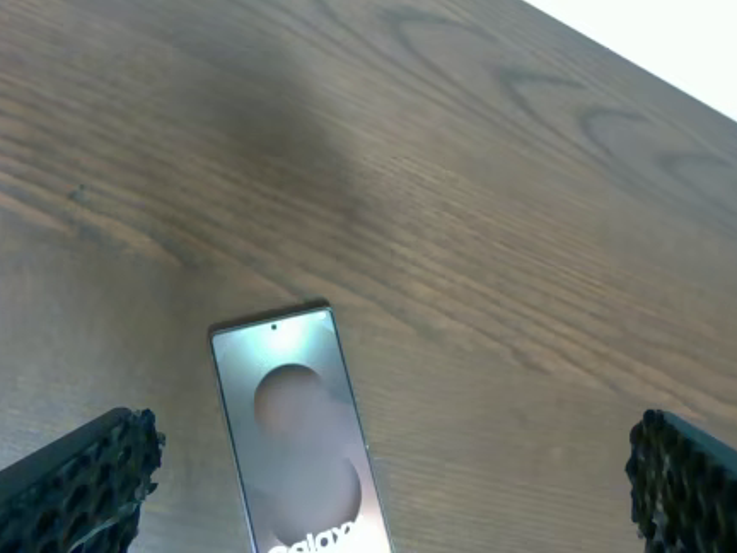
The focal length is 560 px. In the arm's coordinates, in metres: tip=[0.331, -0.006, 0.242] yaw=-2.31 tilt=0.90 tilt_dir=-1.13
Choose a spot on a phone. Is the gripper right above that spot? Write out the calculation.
Phone: at (285, 388)
Spot straight below the gripper: (198, 446)
Error right in the picture ≈ 0.045 m
Error up in the picture ≈ 0.033 m
Picture right, in the arm's axes = (cos(yaw), sin(yaw)) = (cos(-2.31), sin(-2.31)) = (-0.674, -0.739)
Picture up, in the arm's axes = (-sin(yaw), cos(yaw)) = (0.739, -0.674)
Move = error right × picture right + error up × picture up = 0.045 × (-0.674, -0.739) + 0.033 × (0.739, -0.674) = (-0.006, -0.055) m
Goal = tip + move = (0.331, -0.006) + (-0.006, -0.055) = (0.325, -0.061) m
Distance to move = √((-0.006)² + (-0.055)²) = 0.055 m
Lined up (within 0.02 m)? 0.055 ≥ 0.02, so no
